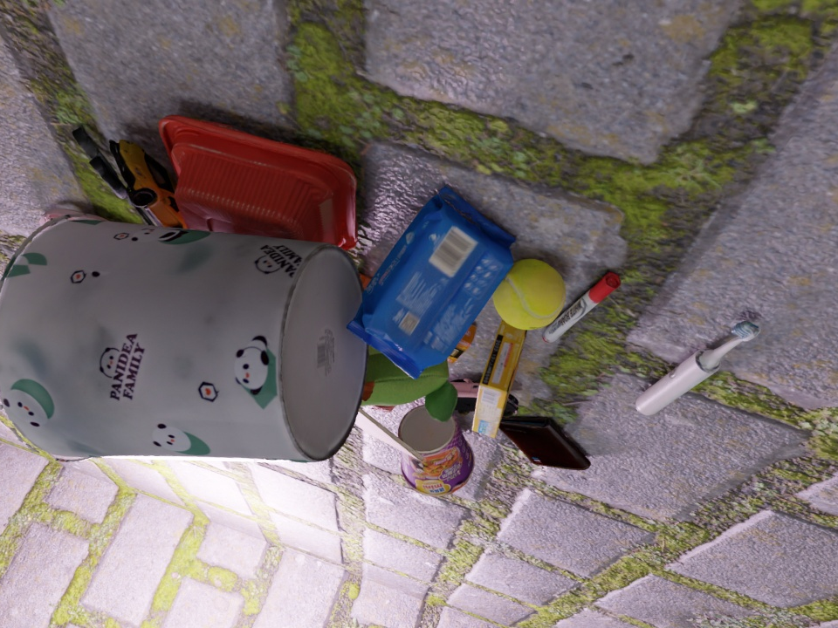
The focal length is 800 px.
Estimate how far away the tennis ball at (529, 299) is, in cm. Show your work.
Opposite edges: (550, 265), (508, 325)
Actual size across the line of sight ≈ 6.7 cm
Size in the image = √((550 − 508)² + (325 − 265)²) = 73 px
Depth = focal length × actual size / size in the image = 800 × 6.7 / 73 = 73.4 cm
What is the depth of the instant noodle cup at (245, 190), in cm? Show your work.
Opposite edges: (173, 170), (356, 195)
Actual size across the line of sight ≈ 17.4 cm
Size in the image = √((356 − 173)² + (195 − 170)²) = 185 px
Depth = focal length × actual size / size in the image = 800 × 17.4 / 185 = 75.2 cm
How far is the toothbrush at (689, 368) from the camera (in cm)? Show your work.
Opposite edges: (637, 411), (758, 325)
Actual size across the line of sight ≈ 14.6 cm
Size in the image = √((758 − 637)² + (411 − 325)²) = 148 px
Depth = focal length × actual size / size in the image = 800 × 14.6 / 148 = 78.9 cm
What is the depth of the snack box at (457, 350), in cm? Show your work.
Opposite edges: (359, 278), (477, 332)
Actual size across the line of sight ≈ 14.6 cm
Size in the image = √((477 − 359)² + (332 − 278)²) = 130 px
Depth = focal length × actual size / size in the image = 800 × 14.6 / 130 = 89.8 cm
